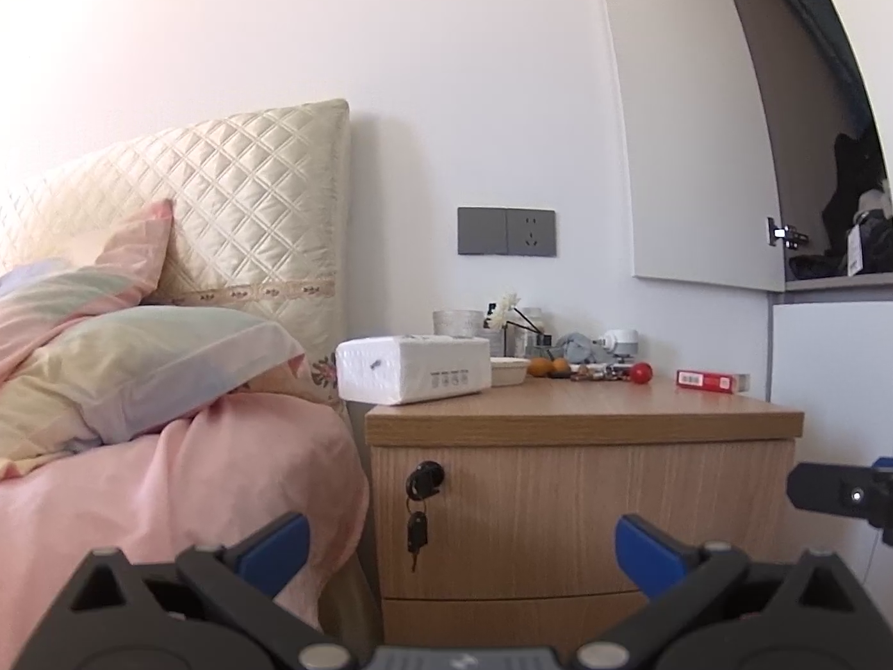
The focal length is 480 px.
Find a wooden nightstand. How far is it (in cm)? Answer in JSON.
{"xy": [544, 462], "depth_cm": 37.6}
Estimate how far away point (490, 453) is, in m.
0.375
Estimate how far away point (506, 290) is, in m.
0.797
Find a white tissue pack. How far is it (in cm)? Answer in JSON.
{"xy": [376, 369], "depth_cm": 41.0}
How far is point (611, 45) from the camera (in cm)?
70.6
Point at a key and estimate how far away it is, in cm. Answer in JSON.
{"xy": [419, 522], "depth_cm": 35.7}
